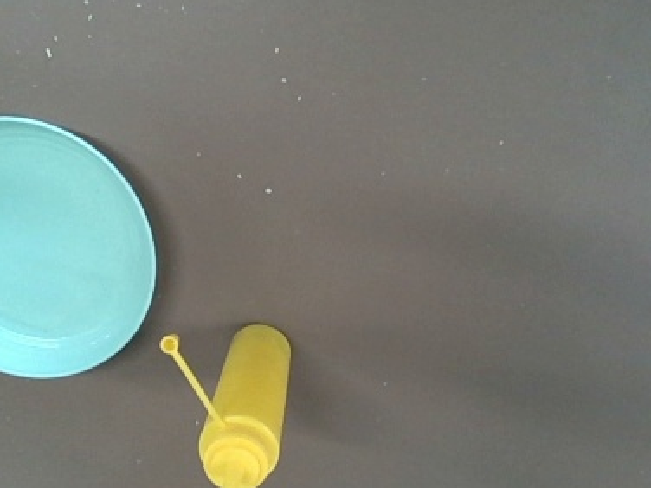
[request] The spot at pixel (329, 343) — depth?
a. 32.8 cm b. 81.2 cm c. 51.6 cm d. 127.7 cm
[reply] c
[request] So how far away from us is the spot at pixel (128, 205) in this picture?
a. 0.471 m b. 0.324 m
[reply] a
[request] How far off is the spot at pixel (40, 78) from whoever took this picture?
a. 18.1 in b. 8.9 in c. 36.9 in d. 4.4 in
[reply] a
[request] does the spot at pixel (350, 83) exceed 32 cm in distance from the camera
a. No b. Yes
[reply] b
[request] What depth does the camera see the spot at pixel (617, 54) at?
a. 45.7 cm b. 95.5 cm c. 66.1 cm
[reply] a
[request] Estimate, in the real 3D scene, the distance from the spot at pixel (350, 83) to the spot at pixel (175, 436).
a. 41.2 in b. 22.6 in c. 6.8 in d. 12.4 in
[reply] d
